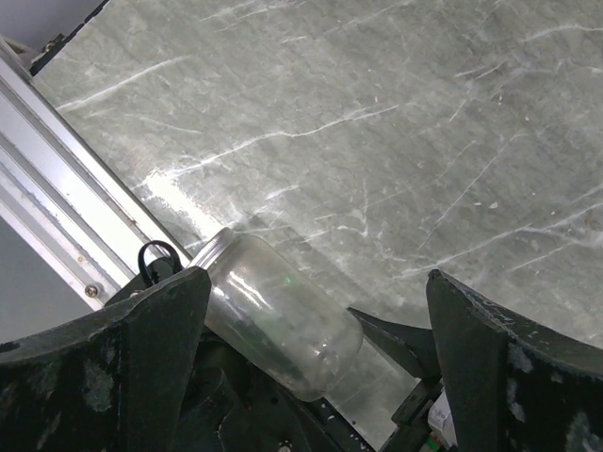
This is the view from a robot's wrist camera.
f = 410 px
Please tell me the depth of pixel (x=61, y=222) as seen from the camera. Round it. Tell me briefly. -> About 0.34 metres from the camera.
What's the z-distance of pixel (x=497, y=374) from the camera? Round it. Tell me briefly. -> Approximately 0.08 metres.
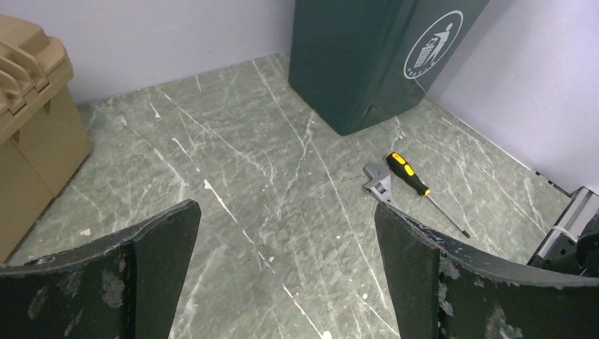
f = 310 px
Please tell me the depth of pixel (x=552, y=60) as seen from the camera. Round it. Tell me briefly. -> About 0.61 metres from the camera.
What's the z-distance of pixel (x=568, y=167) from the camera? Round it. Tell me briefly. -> Approximately 0.66 metres.
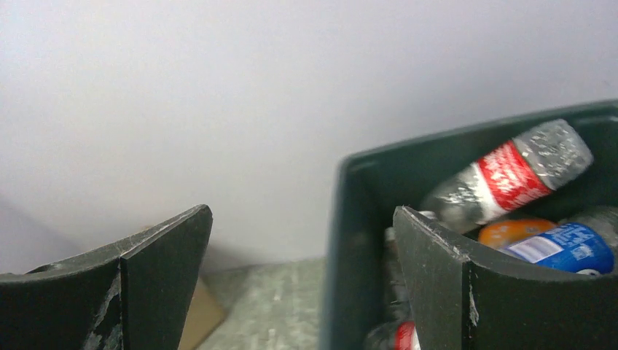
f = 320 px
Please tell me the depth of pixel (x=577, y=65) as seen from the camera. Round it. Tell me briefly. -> About 0.41 metres from the camera.
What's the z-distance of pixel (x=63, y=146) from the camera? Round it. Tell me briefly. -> Approximately 0.61 metres.
